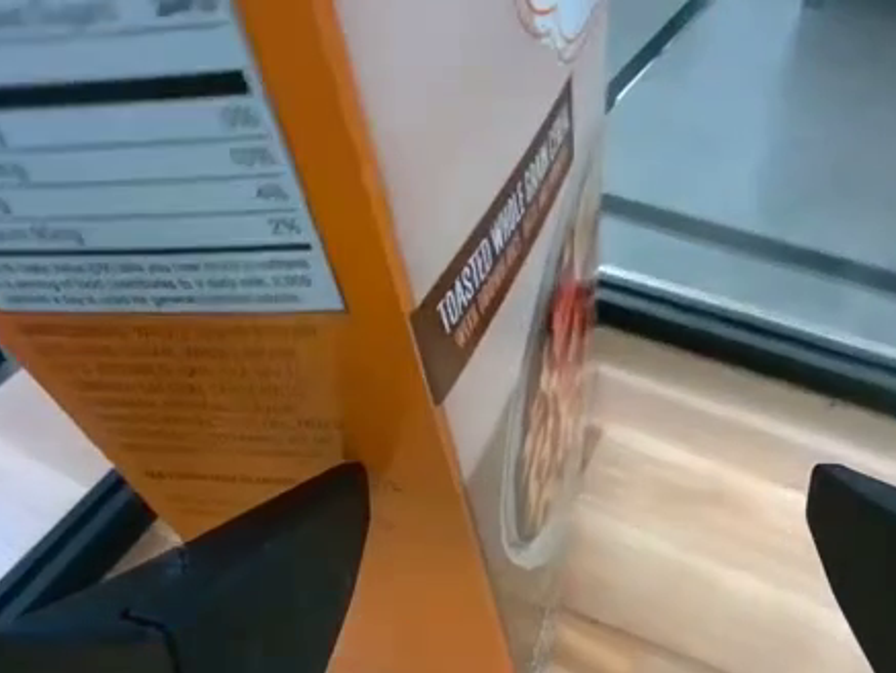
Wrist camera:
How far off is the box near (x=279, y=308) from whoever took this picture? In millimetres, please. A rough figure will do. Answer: ~85 mm
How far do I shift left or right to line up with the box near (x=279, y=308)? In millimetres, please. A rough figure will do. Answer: left by 42 mm
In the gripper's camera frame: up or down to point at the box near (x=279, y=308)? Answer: up
